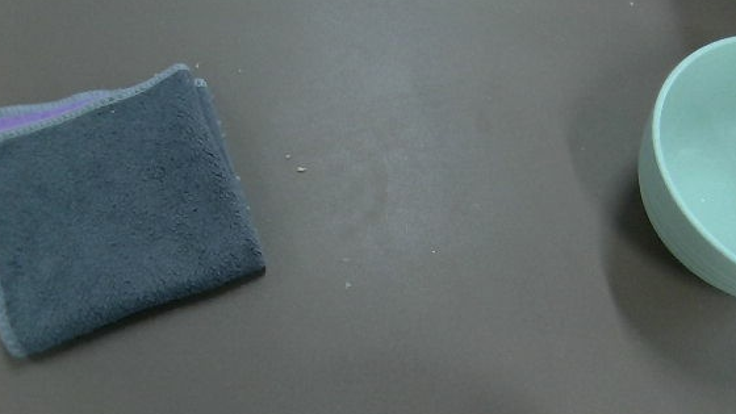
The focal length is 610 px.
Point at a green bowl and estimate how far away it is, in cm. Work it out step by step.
Pixel: (703, 150)
Edges: (702, 47), (702, 277)
Size in pixels = 277 − 47 = 230 px
Real size ≈ 10.8 cm
Distance = focal length × real size / size in pixels = 610 × 10.8 / 230 = 28.6 cm
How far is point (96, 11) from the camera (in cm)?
35.2
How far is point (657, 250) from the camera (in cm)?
30.6
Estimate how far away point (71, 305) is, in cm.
27.8
